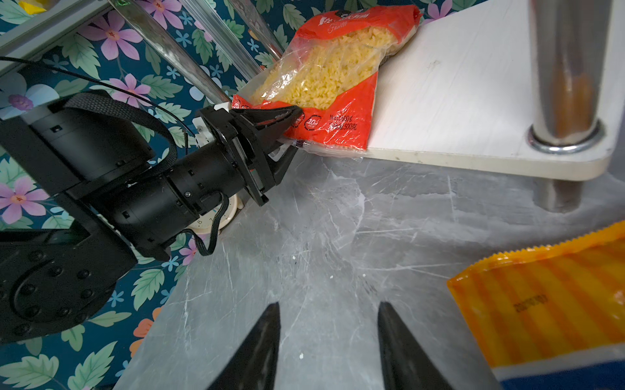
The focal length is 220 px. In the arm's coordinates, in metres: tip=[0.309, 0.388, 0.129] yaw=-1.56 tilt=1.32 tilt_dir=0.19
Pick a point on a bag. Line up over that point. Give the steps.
Bag: pixel (322, 77)
Where the gripper would land: (415, 359)
Offset right in the picture ≈ 0.002 m
Offset up in the picture ≈ 0.249 m
Picture right, in the arm's axes = (cos(yaw), sin(yaw)) = (cos(-1.56), sin(-1.56)) = (0.011, -1.000)
Picture up, in the arm's axes = (-sin(yaw), cos(yaw)) = (1.000, 0.011)
Move = offset right × picture right + offset up × picture up = 0.002 × (0.011, -1.000) + 0.249 × (1.000, 0.011) = (0.249, 0.001) m
New position = tip + move = (0.309, 0.388) + (0.249, 0.001) = (0.558, 0.389) m
Distance to move = √(0.249² + 0.001²) = 0.249 m
Lined up to begin with (within 0.02 m)? 0.249 ≥ 0.02, so no
